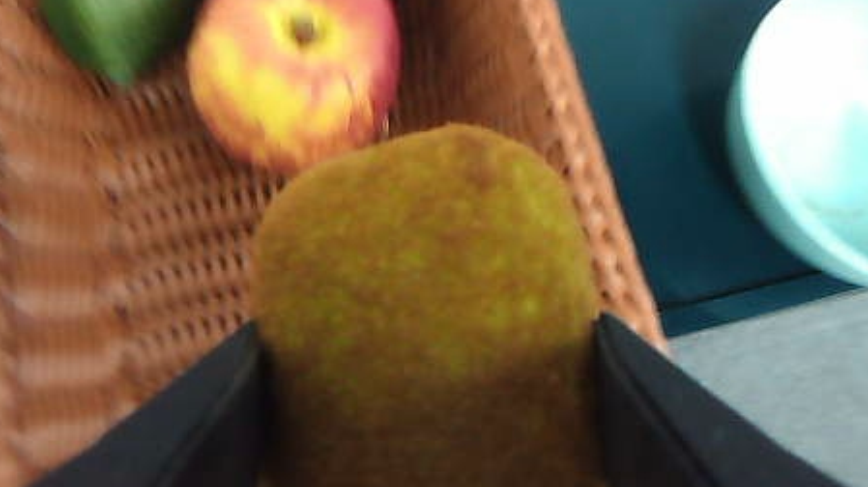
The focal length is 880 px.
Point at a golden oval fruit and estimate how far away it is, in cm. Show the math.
Pixel: (428, 344)
Opposite edges: (271, 359), (586, 359)
Apparent span = 586 - 271 = 315 px
Real span ≈ 4.1 cm
Depth = focal length · real span / apparent span = 880 · 4.1 / 315 = 11.5 cm
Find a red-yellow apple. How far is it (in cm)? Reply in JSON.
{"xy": [296, 49], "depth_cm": 26.8}
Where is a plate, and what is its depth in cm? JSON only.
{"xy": [654, 111], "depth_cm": 36.0}
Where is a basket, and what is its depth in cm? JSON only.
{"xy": [16, 248], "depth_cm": 26.4}
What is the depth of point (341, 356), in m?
0.110
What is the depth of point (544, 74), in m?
0.293
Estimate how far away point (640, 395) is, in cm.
9.8
